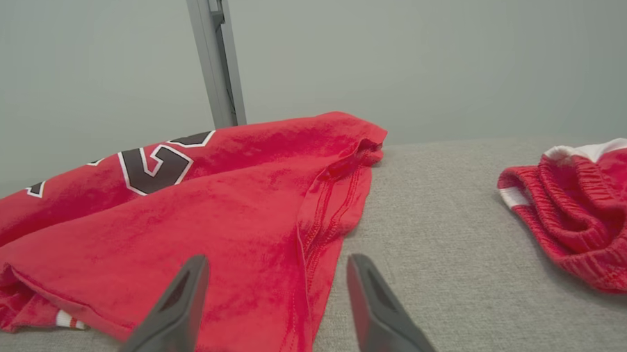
Which is at less depth: the spot at (575, 192) or the spot at (335, 348)?
spot at (335, 348)

Which is at less depth: the spot at (347, 53) or the spot at (235, 211)?
spot at (235, 211)

Which is at less depth: the spot at (475, 180) or the spot at (404, 217)?
spot at (404, 217)

Measure the straight-line distance from the spot at (475, 180) to the spot at (575, 192). (Unit: cm)
7.6

